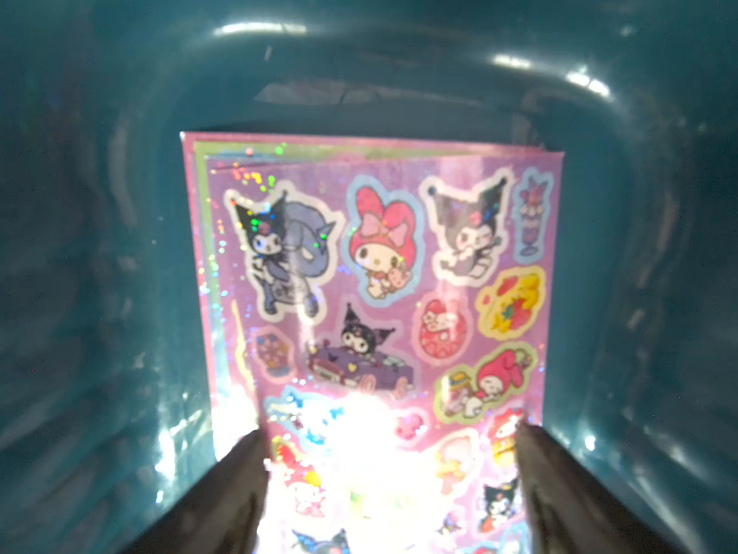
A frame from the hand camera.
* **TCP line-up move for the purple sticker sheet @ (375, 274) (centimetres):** left 1 and up 5
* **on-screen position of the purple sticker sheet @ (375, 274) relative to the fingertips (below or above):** above
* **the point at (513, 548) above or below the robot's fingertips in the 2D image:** below
